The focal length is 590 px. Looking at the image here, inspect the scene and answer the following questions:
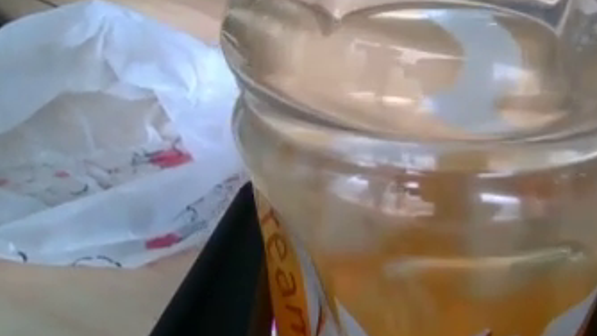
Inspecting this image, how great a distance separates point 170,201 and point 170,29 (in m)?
0.245

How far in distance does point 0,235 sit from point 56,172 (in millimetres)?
167

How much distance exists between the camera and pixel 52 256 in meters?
0.389

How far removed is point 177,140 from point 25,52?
152 millimetres

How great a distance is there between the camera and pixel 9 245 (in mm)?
382

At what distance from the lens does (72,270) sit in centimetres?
41.6

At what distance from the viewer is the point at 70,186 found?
0.521 metres

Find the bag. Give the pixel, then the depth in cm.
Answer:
[31,138], 58.6 cm

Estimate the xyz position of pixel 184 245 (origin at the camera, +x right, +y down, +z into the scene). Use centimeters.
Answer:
(-8.0, 5.7, 43.2)

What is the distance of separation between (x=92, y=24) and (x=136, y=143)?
0.121m

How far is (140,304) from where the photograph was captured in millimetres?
392

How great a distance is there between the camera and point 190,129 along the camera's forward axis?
0.596m

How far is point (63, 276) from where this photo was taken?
1.351 ft

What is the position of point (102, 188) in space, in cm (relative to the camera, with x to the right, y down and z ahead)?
(-16.4, 1.9, 52.1)

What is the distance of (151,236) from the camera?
0.419 m
